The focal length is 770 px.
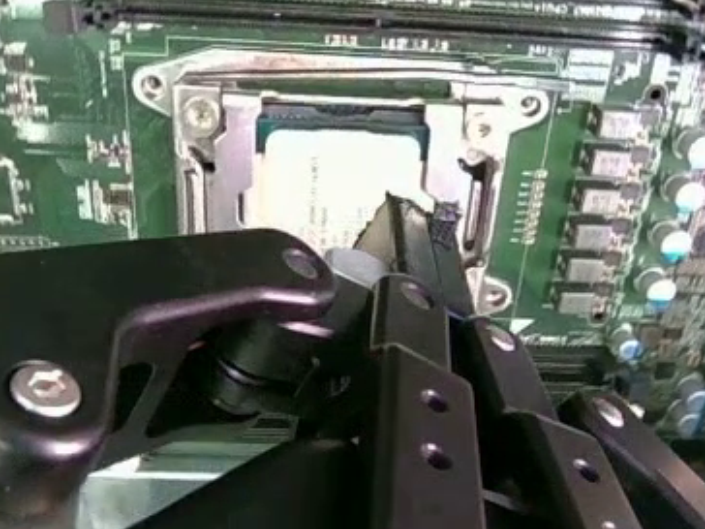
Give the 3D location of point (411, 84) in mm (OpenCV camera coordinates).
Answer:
(15, -44, 191)

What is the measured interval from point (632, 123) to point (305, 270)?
0.381 feet

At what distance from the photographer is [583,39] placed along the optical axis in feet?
0.613

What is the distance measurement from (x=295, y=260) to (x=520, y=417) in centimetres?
3.9

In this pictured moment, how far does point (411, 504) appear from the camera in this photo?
2.87 inches

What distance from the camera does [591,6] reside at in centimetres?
18.4

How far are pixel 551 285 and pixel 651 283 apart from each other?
27 mm

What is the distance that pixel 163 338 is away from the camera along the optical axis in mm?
91

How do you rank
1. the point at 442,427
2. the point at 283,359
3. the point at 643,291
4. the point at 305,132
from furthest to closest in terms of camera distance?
the point at 643,291, the point at 305,132, the point at 283,359, the point at 442,427

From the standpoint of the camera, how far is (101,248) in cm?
9.3

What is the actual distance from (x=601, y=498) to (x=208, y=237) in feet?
0.199

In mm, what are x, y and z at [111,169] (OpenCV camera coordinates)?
(-62, -24, 199)

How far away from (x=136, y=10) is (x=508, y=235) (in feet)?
0.363

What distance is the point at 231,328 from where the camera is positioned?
10.6 centimetres

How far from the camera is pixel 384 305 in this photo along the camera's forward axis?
0.374 feet

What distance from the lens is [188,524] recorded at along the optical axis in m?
0.069

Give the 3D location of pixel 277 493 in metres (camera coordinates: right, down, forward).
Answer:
(-0.008, 0.023, 0.077)

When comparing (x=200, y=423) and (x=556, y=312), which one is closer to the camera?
(x=200, y=423)

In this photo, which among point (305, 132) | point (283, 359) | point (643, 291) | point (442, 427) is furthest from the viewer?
point (643, 291)

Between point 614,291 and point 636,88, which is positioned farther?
point 614,291

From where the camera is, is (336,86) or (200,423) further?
(336,86)

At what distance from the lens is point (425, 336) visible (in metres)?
0.110

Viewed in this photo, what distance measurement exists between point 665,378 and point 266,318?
17.3 centimetres
